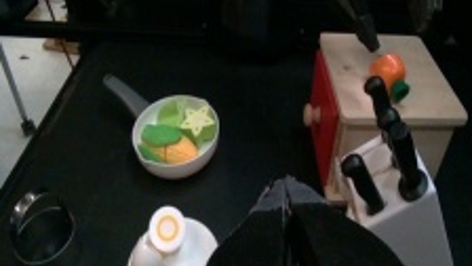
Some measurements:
* **width of the egg (cm):** 3.8
* **distance from the green dish located at [175, 131] to the egg located at [165, 250] (cm):** 18.0
* **depth to the egg (cm):** 35.7
